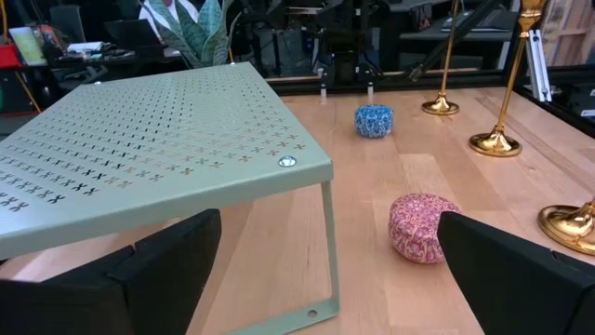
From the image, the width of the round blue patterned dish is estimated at six centimetres.
